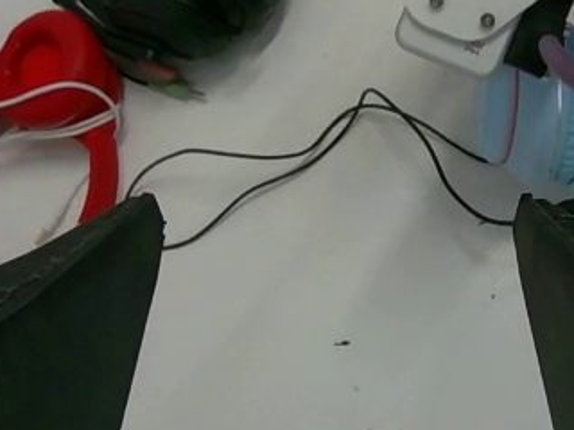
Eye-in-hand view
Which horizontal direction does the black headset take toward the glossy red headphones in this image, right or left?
left
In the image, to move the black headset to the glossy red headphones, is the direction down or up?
down
